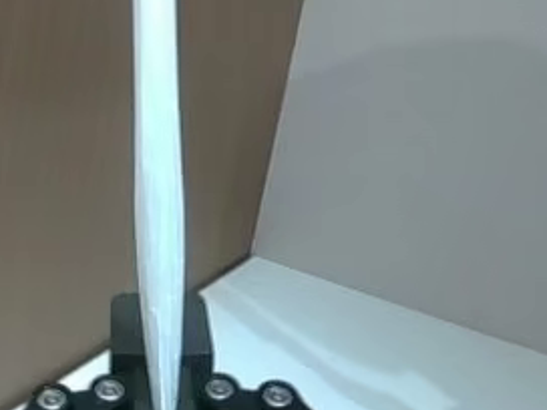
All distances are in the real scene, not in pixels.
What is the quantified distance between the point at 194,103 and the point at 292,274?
0.878 feet

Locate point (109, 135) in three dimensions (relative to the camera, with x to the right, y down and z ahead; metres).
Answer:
(-0.095, -0.040, 0.455)

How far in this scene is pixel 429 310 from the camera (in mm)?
740

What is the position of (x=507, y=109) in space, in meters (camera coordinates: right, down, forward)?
(0.183, -0.078, 0.667)

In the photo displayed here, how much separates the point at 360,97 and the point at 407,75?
4.4cm

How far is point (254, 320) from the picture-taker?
25.78 inches

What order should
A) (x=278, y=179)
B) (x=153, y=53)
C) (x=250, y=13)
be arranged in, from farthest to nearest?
1. (x=278, y=179)
2. (x=250, y=13)
3. (x=153, y=53)

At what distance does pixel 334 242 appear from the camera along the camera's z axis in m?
0.753

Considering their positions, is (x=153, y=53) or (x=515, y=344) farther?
(x=515, y=344)

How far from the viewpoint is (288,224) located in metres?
0.765

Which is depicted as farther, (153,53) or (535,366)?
(535,366)

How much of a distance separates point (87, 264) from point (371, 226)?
1.055 feet

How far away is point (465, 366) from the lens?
66.8 centimetres

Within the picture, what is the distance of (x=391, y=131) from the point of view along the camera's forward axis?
0.706m

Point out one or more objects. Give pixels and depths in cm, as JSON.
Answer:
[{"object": "straw", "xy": [153, 63], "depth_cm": 15.6}]

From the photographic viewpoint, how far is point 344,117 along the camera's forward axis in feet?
2.356

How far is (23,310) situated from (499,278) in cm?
42.1

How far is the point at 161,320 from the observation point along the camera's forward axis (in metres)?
0.159
